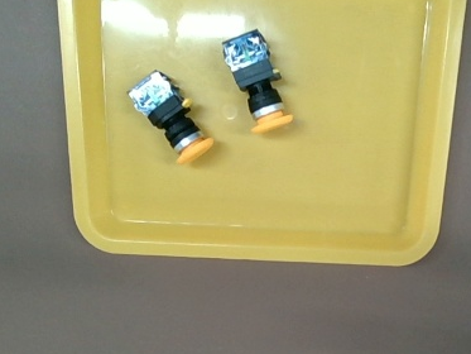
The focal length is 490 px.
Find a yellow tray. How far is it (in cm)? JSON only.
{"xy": [361, 22], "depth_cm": 42.4}
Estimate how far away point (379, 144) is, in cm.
45.2
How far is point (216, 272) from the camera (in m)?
0.487
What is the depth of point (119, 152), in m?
0.457
